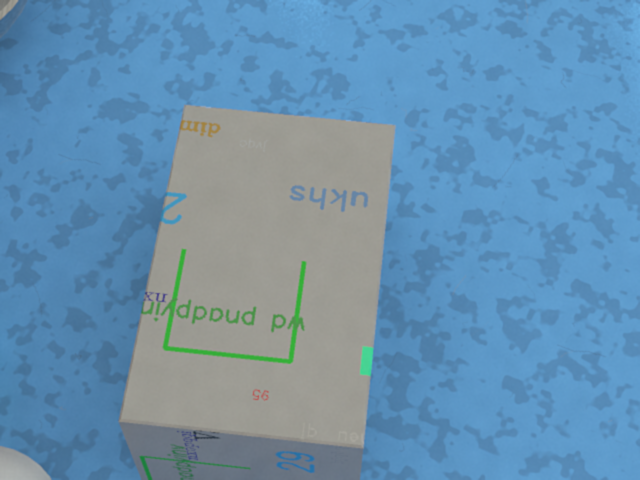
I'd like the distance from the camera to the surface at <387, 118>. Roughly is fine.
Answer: The camera is 53 centimetres from the surface at <387, 118>.
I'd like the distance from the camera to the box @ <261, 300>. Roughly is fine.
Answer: The camera is 41 centimetres from the box @ <261, 300>.
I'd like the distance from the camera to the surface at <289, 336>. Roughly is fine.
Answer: The camera is 41 centimetres from the surface at <289, 336>.
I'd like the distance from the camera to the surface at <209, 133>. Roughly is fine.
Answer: The camera is 45 centimetres from the surface at <209, 133>.
